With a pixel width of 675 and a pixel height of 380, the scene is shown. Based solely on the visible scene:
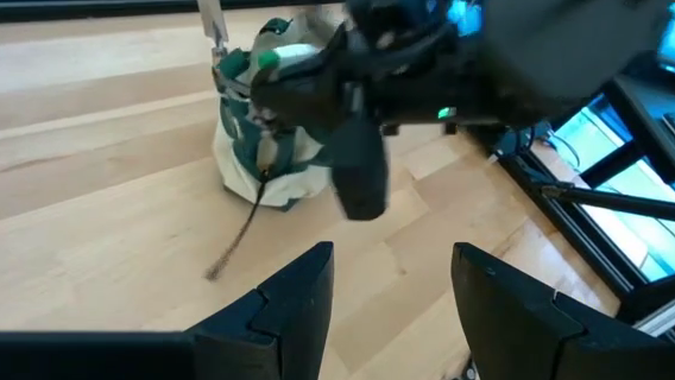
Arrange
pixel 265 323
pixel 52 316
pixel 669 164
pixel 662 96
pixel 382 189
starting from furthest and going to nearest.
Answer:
pixel 662 96
pixel 669 164
pixel 52 316
pixel 382 189
pixel 265 323

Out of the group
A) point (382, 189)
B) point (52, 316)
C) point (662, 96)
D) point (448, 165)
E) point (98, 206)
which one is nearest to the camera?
point (382, 189)

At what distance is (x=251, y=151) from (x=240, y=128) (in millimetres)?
25

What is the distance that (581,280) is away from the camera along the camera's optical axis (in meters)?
0.569

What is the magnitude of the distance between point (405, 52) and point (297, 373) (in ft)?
0.589

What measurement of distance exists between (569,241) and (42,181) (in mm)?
702

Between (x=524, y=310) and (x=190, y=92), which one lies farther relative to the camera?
(x=190, y=92)

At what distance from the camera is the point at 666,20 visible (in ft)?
0.484

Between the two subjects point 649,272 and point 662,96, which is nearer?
point 649,272

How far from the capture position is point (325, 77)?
0.836ft

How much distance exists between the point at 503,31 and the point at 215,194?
1.108ft

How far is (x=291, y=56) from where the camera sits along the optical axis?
0.936 ft

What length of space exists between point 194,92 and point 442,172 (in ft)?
1.198

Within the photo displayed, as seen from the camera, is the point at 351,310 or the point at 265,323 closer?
the point at 265,323

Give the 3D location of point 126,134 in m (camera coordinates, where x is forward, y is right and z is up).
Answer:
(0.424, -0.227, 0.060)

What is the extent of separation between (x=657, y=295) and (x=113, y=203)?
71.0 centimetres

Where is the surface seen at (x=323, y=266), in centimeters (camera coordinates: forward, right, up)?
(8.7, -0.3, -1.7)

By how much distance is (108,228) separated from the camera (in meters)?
0.365

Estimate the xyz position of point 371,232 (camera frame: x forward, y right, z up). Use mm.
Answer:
(472, 42, -52)

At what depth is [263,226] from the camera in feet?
1.391

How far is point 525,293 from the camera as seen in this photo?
0.235 feet

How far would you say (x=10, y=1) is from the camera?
44.2cm

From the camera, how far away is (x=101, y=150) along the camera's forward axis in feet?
1.326
